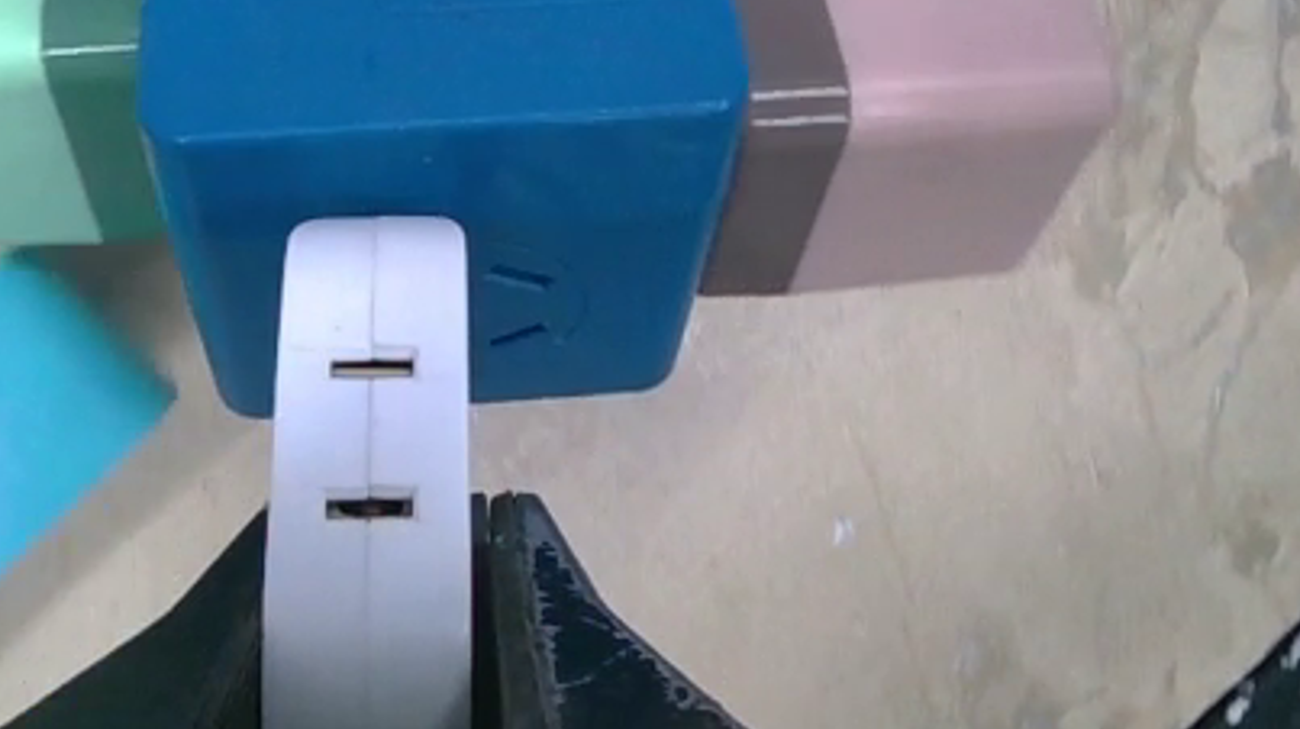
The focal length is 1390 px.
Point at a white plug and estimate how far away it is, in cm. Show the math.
Location: (375, 353)
Endpoints: (266, 553), (469, 557)
Span in the image = √((469 − 266)² + (557 − 553)²) = 203 px
Actual span ≈ 1.6 cm
Depth = focal length × actual span / span in the image = 1390 × 1.6 / 203 = 11.0 cm
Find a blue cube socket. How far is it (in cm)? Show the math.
Location: (459, 53)
Endpoints: (141, 79), (744, 50)
Span in the image = √((744 − 141)² + (79 − 50)²) = 604 px
Actual span ≈ 5.7 cm
Depth = focal length × actual span / span in the image = 1390 × 5.7 / 604 = 13.1 cm
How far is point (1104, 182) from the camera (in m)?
0.289
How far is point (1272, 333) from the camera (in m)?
0.307
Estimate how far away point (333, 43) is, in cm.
13.1
